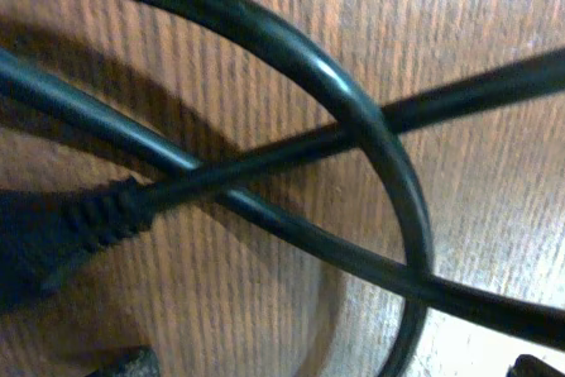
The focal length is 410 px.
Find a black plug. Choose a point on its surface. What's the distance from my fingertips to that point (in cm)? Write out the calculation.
Where the fingertips would meet: at (339, 374), depth ≈ 9.5 cm
Black plug: at (17, 238), depth ≈ 7.0 cm
Ahead = object depth - fingertip depth = 7.0 - 9.5 = -2.5 cm
Right of the fingertips ≈ -5.5 cm
Down from the fingertips ≈ -3.2 cm
Straight-line distance = √(ahead² + right² + down²) = √((-2.5)² + (-5.5)² + (-3.2)²) = 6.8 cm
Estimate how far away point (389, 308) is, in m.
0.108
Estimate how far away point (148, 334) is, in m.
0.090
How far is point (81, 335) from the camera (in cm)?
8.6
